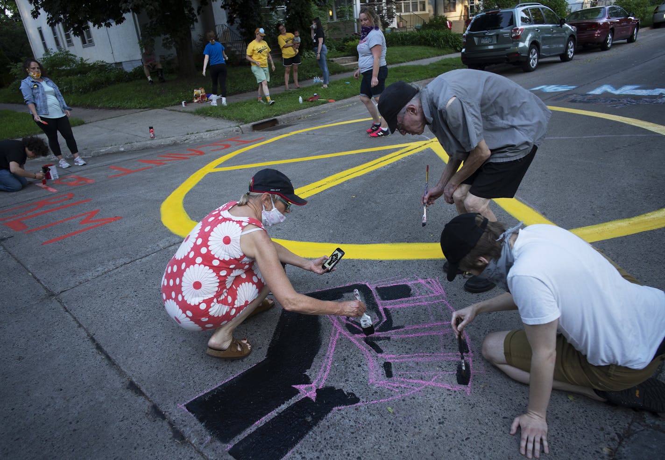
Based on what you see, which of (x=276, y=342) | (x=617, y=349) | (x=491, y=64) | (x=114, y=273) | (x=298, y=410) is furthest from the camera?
(x=491, y=64)

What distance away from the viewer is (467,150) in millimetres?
2836

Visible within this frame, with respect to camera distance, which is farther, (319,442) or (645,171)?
(645,171)

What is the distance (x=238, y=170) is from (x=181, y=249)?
412cm

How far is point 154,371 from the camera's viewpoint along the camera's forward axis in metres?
2.77

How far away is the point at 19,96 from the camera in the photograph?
64.3 feet

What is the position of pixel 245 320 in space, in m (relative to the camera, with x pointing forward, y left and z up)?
(3.24, 0.66, -0.69)

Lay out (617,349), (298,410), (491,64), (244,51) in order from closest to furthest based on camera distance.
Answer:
(617,349)
(298,410)
(491,64)
(244,51)

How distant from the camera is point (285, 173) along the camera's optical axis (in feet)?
20.5

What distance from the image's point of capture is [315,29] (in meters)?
13.0

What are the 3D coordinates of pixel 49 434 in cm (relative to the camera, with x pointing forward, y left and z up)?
(235, 157, -113)

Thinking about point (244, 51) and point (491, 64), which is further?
point (244, 51)

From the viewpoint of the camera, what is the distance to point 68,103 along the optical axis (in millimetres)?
15898

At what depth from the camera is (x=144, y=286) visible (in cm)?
373

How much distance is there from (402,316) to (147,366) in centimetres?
177

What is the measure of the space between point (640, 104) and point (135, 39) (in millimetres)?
20418

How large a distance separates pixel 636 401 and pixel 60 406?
3.19m

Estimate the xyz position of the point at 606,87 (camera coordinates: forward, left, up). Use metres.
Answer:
(10.33, -6.67, 3.46)

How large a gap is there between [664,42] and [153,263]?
23.0 m

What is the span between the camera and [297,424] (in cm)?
230

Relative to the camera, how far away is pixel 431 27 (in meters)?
25.9

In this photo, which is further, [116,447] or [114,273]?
[114,273]

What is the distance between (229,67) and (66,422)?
19329 millimetres
